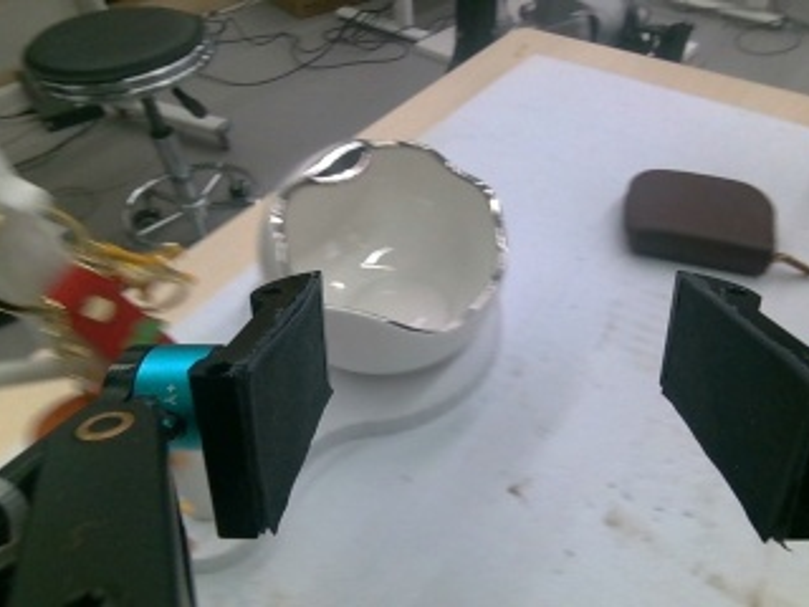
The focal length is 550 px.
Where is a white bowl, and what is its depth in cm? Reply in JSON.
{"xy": [385, 221], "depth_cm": 34.5}
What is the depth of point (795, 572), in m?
0.26
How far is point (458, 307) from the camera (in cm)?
33.3
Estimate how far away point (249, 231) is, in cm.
45.7
